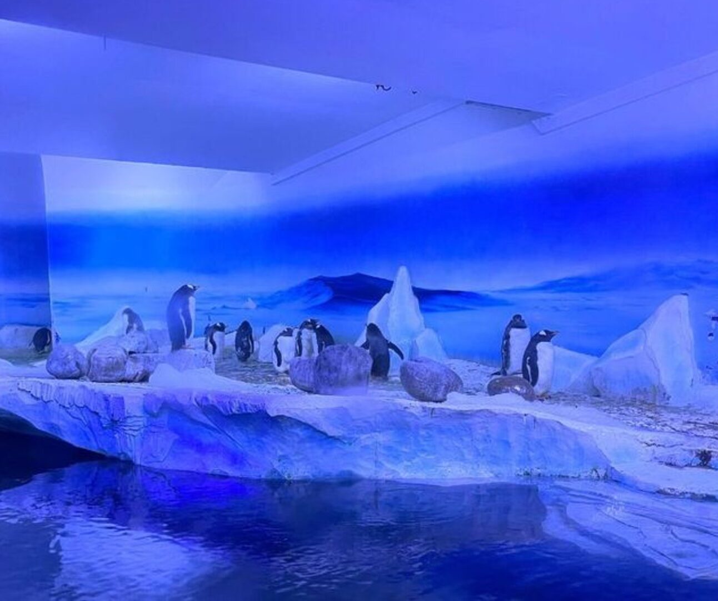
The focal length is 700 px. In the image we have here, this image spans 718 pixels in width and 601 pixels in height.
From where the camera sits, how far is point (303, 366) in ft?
18.6

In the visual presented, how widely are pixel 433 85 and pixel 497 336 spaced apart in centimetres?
203

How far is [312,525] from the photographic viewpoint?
385 cm

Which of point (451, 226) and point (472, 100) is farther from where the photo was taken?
point (451, 226)

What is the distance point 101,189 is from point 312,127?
3.14m

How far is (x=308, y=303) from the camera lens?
7.18 metres

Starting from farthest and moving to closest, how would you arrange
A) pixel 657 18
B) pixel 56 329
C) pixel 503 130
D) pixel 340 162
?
1. pixel 56 329
2. pixel 340 162
3. pixel 503 130
4. pixel 657 18

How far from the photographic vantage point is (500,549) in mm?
3359

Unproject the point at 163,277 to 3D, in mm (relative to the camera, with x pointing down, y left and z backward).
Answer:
(-270, 2268, -8094)

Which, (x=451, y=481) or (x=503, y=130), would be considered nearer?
(x=451, y=481)

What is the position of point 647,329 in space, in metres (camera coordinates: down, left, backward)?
(0.19, -1.88, -4.56)

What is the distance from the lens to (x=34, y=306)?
8047mm

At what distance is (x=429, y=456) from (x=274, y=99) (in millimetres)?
2994

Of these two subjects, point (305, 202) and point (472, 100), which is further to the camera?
point (305, 202)

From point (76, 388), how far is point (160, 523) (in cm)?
247

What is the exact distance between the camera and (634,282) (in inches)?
183

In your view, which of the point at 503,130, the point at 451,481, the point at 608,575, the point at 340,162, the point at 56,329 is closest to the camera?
the point at 608,575

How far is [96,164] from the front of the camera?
800 cm

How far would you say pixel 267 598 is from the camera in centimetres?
286

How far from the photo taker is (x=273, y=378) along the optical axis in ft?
21.2

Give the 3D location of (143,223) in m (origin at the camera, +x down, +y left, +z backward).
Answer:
(-0.89, 2.51, -8.12)

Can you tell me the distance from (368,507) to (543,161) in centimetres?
283

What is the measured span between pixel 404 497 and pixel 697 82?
10.3 ft
